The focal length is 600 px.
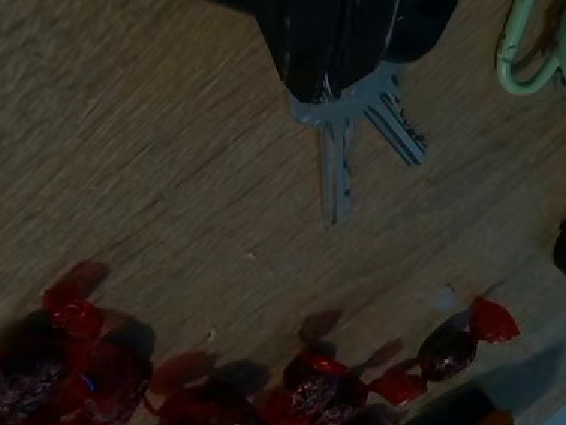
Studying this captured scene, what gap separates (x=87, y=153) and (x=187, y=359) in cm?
8.0

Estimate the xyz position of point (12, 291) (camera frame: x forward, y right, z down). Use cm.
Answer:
(13.0, -5.9, 1.7)

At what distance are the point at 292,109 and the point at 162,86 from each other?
0.03 metres

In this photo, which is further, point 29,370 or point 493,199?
point 493,199

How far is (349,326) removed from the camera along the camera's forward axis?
0.20m

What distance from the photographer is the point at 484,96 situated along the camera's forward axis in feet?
0.52

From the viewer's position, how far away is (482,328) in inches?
9.04

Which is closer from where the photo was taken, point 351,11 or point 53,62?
point 351,11

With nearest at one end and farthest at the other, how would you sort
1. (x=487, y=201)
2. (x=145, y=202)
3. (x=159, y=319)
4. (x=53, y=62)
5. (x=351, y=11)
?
(x=351, y=11) → (x=53, y=62) → (x=145, y=202) → (x=159, y=319) → (x=487, y=201)

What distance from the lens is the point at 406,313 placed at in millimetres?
216

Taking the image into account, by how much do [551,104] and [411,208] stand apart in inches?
2.02

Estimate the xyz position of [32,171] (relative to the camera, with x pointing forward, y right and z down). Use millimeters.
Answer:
(113, -48, -8)

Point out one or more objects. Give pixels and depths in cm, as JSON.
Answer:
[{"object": "key heads", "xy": [337, 112], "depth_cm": 13.5}]

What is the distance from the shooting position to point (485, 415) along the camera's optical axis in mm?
279

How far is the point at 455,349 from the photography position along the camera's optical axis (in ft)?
0.75

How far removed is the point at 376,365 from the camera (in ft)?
0.75

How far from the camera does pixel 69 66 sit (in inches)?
4.06

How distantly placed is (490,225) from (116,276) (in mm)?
127
